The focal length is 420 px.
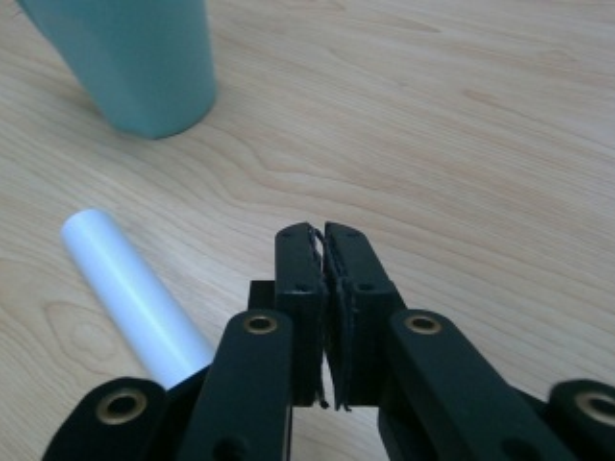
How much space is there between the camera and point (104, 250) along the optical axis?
0.593 ft

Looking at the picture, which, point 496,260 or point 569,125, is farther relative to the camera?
point 569,125

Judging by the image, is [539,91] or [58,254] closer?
[58,254]

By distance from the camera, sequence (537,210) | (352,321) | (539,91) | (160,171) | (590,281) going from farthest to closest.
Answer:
(539,91) > (160,171) > (537,210) > (590,281) > (352,321)

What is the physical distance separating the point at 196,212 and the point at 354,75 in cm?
13.6

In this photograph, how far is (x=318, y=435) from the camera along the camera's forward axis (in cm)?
15.3

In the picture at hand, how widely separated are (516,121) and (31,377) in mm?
272

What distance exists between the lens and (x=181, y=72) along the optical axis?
0.713 feet

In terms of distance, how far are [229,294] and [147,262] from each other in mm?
46

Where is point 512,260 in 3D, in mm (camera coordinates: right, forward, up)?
(91, 192, -13)

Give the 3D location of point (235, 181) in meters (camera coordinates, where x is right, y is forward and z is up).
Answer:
(-0.039, 0.223, 0.026)

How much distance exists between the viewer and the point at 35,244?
20.4 centimetres

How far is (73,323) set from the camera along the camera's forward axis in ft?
0.59

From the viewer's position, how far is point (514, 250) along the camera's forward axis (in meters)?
0.19

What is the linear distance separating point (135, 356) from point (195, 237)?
62 millimetres

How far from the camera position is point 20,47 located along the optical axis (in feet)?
1.00

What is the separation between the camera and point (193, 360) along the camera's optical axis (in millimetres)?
154

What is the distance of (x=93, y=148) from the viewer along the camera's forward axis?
0.24 m

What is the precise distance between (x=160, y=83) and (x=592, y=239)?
0.22 meters

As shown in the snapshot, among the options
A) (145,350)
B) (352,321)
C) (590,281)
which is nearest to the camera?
(352,321)

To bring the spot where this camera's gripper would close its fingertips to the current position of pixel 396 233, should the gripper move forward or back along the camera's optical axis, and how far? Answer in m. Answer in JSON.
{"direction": "forward", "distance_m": 0.088}

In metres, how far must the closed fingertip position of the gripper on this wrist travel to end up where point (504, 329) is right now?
0.10

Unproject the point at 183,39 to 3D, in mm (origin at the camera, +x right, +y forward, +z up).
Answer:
(-62, 205, 96)

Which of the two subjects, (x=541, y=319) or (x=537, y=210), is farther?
(x=537, y=210)

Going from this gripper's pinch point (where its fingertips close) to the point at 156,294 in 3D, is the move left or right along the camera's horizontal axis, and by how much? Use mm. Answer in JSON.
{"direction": "left", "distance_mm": 65}

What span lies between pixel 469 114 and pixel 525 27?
9.8 cm

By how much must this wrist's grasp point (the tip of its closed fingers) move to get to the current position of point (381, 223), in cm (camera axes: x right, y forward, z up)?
(3.4, 9.2, 1.0)
